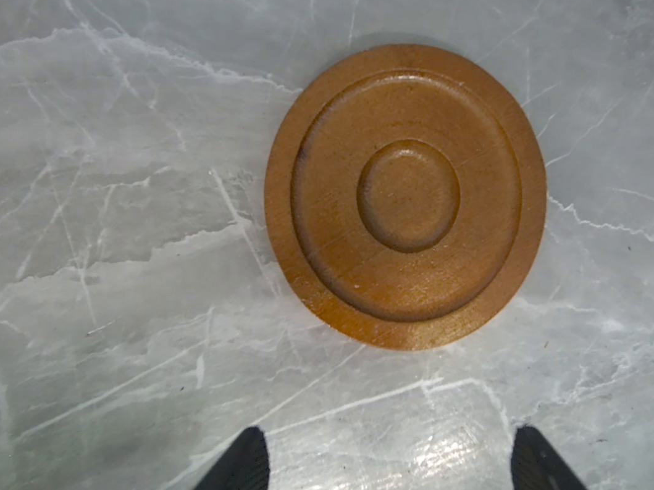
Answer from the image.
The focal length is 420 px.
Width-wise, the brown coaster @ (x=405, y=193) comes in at 4.3 inches.
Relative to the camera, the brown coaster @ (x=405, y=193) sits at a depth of 6.4 inches.
